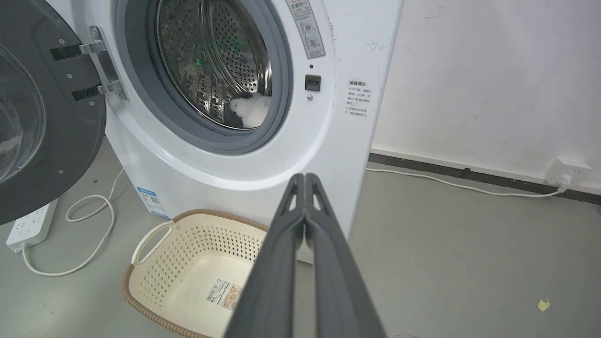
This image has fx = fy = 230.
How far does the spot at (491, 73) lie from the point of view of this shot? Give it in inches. 26.0 inches.
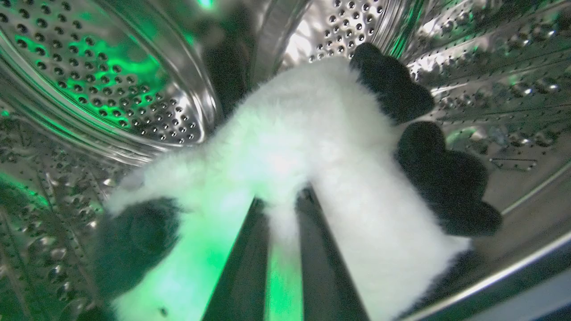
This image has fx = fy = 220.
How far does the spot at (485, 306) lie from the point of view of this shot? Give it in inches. 3.9 inches.
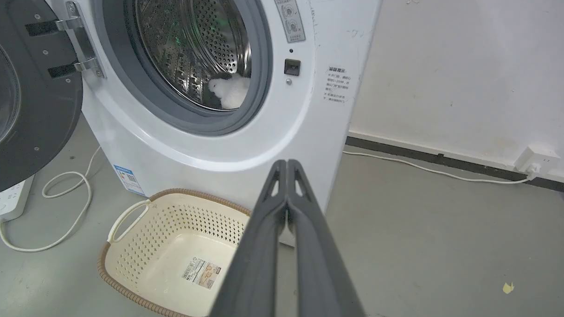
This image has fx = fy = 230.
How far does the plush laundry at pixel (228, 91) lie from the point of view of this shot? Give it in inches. 22.7 inches.
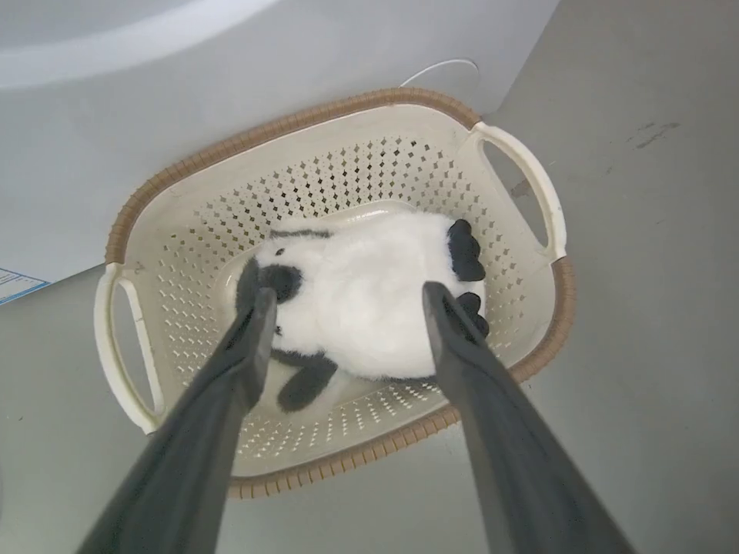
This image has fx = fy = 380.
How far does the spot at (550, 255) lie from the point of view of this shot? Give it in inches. 10.4 inches.
